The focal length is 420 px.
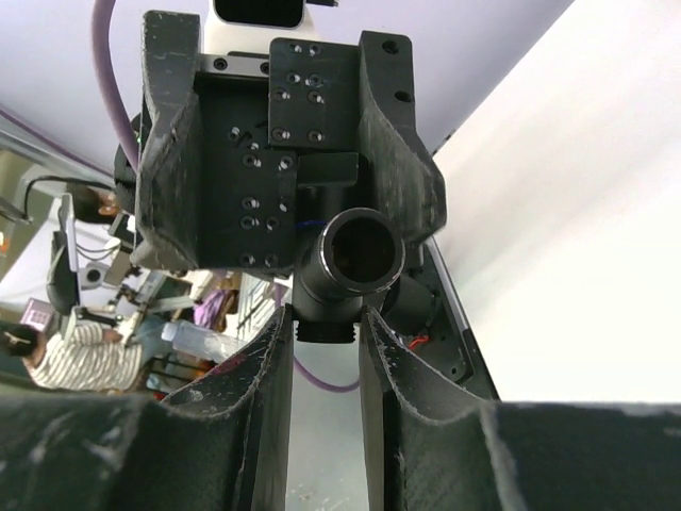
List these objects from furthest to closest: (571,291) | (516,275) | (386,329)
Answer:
(516,275)
(571,291)
(386,329)

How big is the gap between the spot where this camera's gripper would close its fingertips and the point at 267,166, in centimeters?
6.6

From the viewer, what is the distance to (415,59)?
591 millimetres

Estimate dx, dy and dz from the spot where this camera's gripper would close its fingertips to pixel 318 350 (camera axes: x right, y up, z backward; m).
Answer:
(-0.030, -0.123, -0.502)

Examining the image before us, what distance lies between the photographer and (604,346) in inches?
12.03

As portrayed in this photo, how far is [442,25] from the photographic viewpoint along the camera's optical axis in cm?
56.4

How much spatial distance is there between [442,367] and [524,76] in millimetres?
367

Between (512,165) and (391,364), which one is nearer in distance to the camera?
(391,364)

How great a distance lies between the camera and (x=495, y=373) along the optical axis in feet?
1.229

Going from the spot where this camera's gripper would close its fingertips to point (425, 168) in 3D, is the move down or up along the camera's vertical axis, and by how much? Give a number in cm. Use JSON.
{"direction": "up", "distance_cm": 4.2}

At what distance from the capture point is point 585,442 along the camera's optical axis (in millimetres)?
32

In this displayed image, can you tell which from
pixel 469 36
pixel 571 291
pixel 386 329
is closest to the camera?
pixel 386 329

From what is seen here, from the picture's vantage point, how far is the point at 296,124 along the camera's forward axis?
173mm

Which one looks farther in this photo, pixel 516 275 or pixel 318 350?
pixel 318 350

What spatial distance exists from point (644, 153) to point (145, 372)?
303.1 centimetres

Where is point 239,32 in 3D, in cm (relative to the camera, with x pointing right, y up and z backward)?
(-4.6, 10.5, -19.1)

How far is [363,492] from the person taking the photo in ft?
1.451

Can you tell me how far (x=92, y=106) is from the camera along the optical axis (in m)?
0.596

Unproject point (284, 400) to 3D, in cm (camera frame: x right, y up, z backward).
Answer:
(-1.3, -3.4, -10.0)

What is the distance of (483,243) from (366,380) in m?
0.375

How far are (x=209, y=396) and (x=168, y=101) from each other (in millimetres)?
97

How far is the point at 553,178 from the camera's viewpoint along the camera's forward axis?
1.339 feet

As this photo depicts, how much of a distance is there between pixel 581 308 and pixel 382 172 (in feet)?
0.903

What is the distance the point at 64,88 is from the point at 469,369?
641 millimetres

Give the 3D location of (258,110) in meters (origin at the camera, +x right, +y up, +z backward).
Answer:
(-0.035, 0.064, -0.178)

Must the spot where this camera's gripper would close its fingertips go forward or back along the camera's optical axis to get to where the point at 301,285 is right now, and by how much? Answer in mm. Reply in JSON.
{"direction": "back", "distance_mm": 23}
